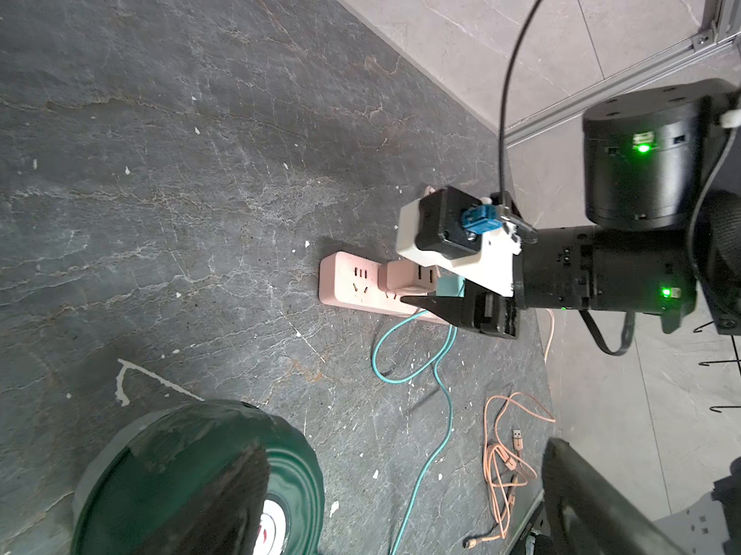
Can you confirm the jaws are lined up with the pink power strip seen at (349, 288) to within 4 cm?

no

